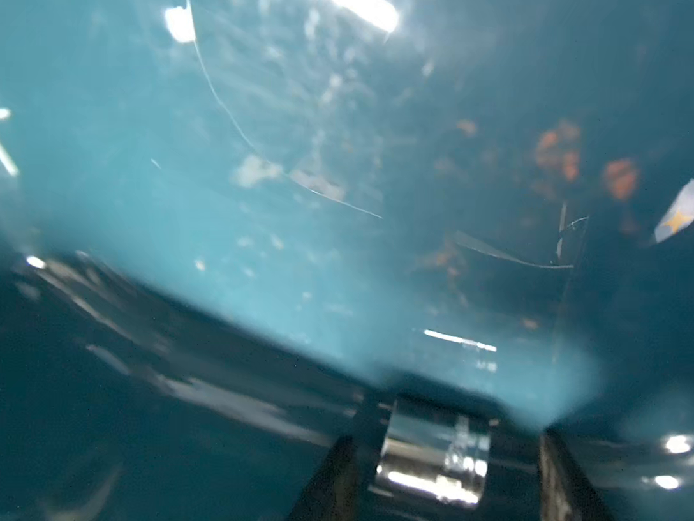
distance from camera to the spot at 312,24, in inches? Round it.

2 inches

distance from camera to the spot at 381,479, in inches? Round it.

4 inches

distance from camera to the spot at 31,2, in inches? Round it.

2 inches

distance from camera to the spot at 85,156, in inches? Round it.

3 inches

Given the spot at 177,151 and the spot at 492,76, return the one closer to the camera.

the spot at 492,76

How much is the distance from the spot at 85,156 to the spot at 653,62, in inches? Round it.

3 inches

